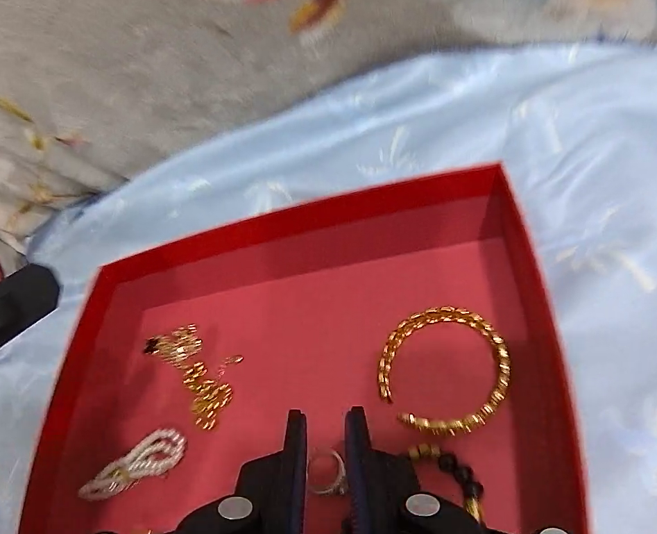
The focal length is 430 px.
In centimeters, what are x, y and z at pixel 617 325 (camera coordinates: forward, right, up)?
(15.5, 12.6, -2.2)

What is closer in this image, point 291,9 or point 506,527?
point 506,527

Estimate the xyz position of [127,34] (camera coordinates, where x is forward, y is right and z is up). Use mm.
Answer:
(260, -146, 177)

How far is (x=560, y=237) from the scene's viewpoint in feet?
0.616

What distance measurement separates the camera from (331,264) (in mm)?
236

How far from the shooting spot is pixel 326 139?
0.292 metres

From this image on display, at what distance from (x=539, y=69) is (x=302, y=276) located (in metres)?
0.208

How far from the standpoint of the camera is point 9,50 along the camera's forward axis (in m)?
0.247

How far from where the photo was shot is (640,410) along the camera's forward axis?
132 mm

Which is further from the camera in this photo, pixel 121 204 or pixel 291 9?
pixel 121 204

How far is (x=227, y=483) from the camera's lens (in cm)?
17.9

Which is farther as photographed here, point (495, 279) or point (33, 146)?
point (33, 146)

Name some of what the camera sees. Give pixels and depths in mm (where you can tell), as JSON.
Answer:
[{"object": "gold bangle", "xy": [448, 373]}, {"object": "small silver ring", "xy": [327, 473]}, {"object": "black bead bracelet", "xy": [458, 477]}, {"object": "tray", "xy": [306, 213], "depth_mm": 211}]

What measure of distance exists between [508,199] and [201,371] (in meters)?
0.180

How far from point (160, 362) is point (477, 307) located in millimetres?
183

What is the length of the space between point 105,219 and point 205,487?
10.82 inches

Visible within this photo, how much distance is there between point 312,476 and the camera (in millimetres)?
169

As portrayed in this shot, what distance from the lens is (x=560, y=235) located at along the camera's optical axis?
0.617 feet
